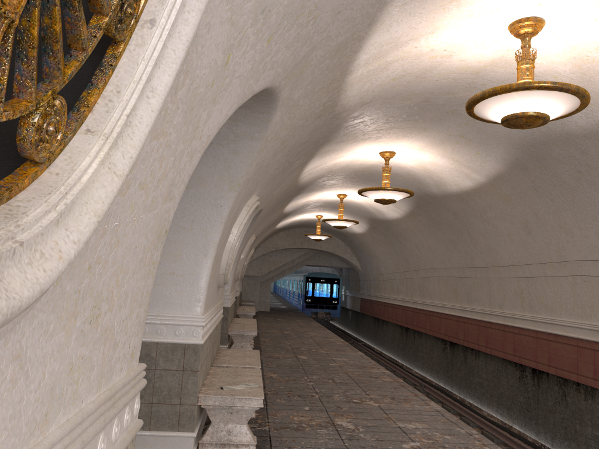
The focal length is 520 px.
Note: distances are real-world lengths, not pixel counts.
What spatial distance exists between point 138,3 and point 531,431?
1050 cm

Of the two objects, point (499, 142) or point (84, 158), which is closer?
point (84, 158)

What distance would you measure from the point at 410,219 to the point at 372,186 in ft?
6.37

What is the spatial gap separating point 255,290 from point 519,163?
60.1 feet

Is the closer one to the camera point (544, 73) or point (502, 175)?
point (544, 73)

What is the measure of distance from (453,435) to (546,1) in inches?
175

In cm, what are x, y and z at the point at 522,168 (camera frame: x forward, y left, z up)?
(788, -338, 86)

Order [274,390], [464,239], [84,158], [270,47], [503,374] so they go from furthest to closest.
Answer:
[464,239], [503,374], [274,390], [270,47], [84,158]

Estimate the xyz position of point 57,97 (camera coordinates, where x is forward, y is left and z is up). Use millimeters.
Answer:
(793, 371, 195)

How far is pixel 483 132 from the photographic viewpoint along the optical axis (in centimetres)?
749

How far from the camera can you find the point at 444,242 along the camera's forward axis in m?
12.8

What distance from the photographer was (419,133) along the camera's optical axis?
8135 millimetres

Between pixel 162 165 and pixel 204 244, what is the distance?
10.3 feet

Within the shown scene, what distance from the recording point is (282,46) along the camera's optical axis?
269 centimetres

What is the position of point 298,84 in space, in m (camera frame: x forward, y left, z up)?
(3.78, 0.01, 1.02)

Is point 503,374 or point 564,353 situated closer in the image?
point 564,353

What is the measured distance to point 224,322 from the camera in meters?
10.7

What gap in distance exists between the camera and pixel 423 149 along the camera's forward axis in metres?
8.94

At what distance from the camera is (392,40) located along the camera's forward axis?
439cm

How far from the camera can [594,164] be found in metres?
6.59

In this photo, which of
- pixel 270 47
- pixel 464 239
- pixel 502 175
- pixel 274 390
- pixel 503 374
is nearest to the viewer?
pixel 270 47

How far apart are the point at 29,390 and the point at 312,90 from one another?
370 centimetres

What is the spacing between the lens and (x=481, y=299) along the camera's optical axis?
11597mm
